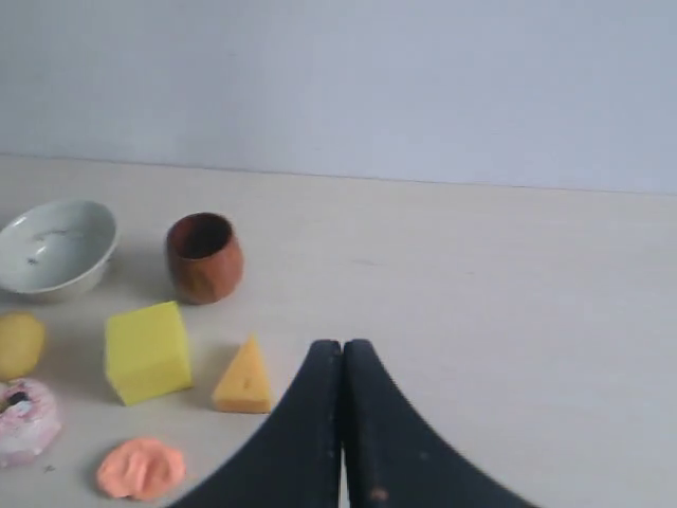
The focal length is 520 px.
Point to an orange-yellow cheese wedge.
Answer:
[244,377]

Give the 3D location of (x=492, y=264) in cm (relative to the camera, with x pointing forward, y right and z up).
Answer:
(59.5, 17.7, -3.5)

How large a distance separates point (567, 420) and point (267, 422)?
1.528ft

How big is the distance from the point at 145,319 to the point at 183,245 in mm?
95

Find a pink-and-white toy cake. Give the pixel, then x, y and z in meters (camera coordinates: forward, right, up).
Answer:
[23,422], at (0.433, -0.258, -0.156)

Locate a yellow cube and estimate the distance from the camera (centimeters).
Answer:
(149, 352), 45.3 centimeters

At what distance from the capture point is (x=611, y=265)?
59.2 cm

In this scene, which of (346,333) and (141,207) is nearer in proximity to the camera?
(346,333)

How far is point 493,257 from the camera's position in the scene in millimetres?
601

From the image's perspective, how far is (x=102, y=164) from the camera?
0.72 metres

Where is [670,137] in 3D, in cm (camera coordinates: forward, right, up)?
(59.8, 37.8, 11.0)

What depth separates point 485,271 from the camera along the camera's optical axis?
0.59m

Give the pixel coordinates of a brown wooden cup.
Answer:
(203, 257)

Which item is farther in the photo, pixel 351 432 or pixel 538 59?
pixel 538 59

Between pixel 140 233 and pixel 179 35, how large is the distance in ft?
0.76

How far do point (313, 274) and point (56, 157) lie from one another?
41.5 centimetres

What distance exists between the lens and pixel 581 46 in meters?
0.53

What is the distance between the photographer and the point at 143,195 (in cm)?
67.5

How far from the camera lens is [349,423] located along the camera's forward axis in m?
0.09

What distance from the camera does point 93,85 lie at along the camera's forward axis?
629mm
